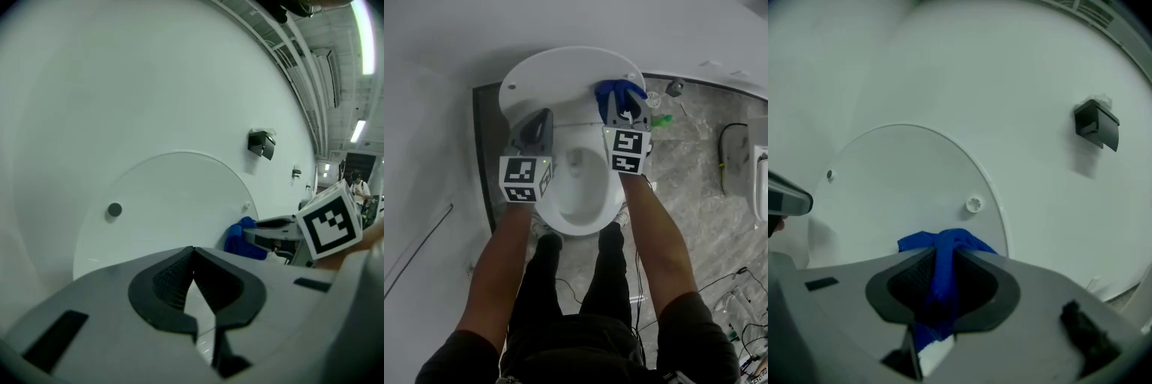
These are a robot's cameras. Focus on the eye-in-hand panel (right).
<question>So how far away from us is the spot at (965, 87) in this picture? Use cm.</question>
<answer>Approx. 33.3 centimetres.</answer>
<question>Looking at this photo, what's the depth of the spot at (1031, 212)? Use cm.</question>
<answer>Approx. 36.1 centimetres.</answer>
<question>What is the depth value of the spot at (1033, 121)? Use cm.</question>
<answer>Approx. 32.3 centimetres.</answer>
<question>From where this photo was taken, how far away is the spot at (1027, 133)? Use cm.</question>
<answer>Approx. 33.2 centimetres.</answer>
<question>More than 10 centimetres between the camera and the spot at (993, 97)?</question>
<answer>Yes.</answer>
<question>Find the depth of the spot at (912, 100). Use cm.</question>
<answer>Approx. 35.9 centimetres.</answer>
